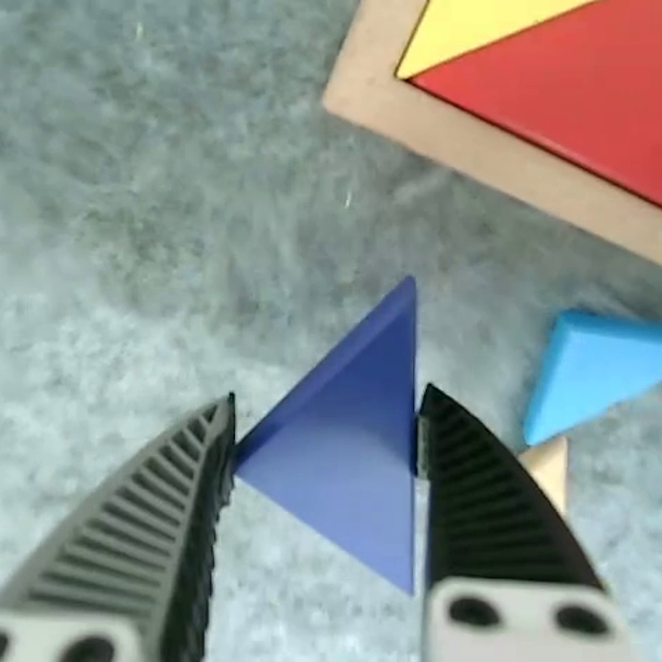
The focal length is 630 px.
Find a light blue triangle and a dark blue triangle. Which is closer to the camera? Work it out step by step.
Light blue triangle: pixel (607, 369), depth: about 14.3 cm
Dark blue triangle: pixel (344, 444), depth: about 11.8 cm
Compare the depths: 11.8 < 14.3
Closer to the camera: dark blue triangle
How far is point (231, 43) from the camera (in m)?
0.12
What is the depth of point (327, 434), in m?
0.12
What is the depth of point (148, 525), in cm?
9.1
